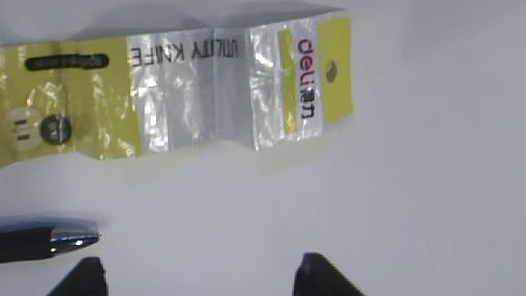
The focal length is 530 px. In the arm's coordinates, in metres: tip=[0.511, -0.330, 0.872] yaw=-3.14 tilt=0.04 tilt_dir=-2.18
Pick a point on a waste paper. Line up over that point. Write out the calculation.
Waste paper: pixel (145, 92)
Spot straight below the gripper: (188, 149)
Error right in the picture ≈ -0.014 m
Error up in the picture ≈ 0.024 m
Picture right, in the arm's axes = (cos(yaw), sin(yaw)) = (cos(-3.14), sin(-3.14)) = (-1.000, -0.002)
Picture up, in the arm's axes = (-sin(yaw), cos(yaw)) = (0.002, -1.000)
Move = error right × picture right + error up × picture up = -0.014 × (-1.000, -0.002) + 0.024 × (0.002, -1.000) = (0.014, -0.024) m
New position = tip + move = (0.511, -0.330) + (0.014, -0.024) = (0.525, -0.354) m
Length of the move = √(0.014² + (-0.024)²) = 0.028 m
Lined up before the move (within 0.02 m)? 0.028 ≥ 0.02, so no
